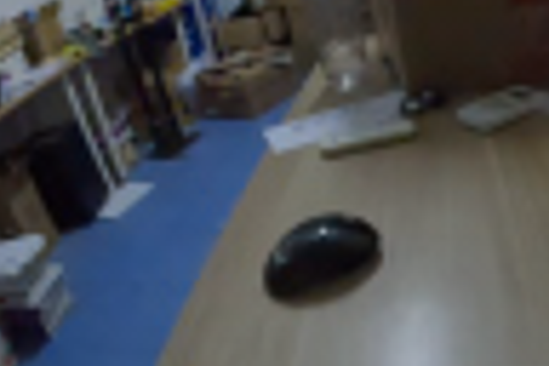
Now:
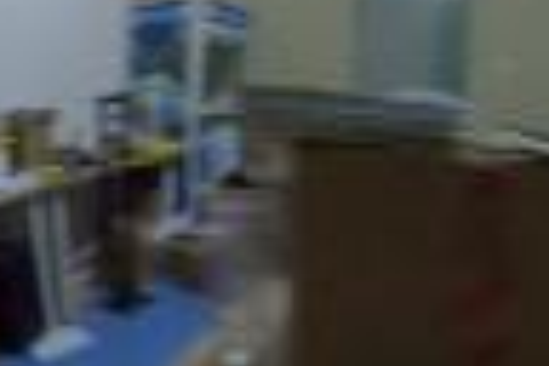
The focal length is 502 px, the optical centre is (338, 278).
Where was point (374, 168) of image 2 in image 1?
out of view
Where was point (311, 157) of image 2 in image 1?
out of view
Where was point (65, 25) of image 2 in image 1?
out of view
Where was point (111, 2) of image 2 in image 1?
out of view
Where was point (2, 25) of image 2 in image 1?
out of view
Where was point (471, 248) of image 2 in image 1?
out of view
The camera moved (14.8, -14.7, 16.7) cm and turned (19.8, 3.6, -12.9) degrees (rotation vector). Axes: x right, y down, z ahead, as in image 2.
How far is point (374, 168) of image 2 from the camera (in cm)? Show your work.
In image 1: out of view, so can't triangulate
Estimated depth ≈ 48.1 cm
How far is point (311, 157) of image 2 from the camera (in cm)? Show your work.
In image 1: out of view, so can't triangulate
Estimated depth ≈ 48.3 cm
